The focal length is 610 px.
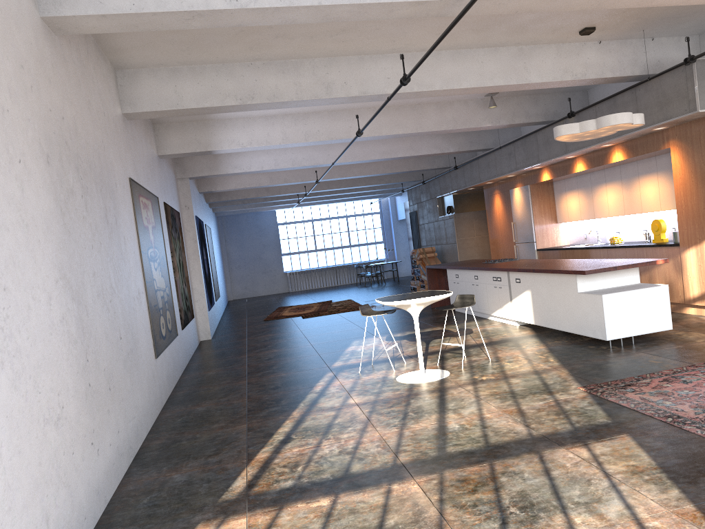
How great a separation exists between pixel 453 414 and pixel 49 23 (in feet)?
14.6

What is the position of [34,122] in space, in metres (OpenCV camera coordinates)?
(-2.17, -0.98, 3.84)

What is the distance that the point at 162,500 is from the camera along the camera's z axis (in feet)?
14.0

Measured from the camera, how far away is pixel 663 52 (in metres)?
8.59

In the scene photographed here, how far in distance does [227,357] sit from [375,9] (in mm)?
6935

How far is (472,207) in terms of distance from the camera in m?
17.0

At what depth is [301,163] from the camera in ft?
43.7

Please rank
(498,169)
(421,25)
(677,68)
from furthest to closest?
1. (498,169)
2. (677,68)
3. (421,25)

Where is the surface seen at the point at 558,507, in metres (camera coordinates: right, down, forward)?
(1.01, 1.28, 3.41)

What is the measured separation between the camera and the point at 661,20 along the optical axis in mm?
7801

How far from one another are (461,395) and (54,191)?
397 cm

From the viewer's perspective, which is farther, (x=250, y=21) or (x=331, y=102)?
(x=331, y=102)

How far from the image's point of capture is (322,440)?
5.15 metres

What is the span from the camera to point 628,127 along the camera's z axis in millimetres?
7762

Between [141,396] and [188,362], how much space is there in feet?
14.3

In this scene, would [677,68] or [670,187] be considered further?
[670,187]

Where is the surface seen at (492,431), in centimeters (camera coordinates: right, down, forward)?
(91, 122, 483)

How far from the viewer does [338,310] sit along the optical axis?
1557cm

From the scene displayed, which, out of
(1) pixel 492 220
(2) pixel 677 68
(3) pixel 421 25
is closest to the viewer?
(3) pixel 421 25

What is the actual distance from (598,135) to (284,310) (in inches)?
443

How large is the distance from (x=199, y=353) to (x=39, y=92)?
7.67 metres

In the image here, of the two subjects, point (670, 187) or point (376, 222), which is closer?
point (670, 187)

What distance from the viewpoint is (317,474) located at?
4386 millimetres
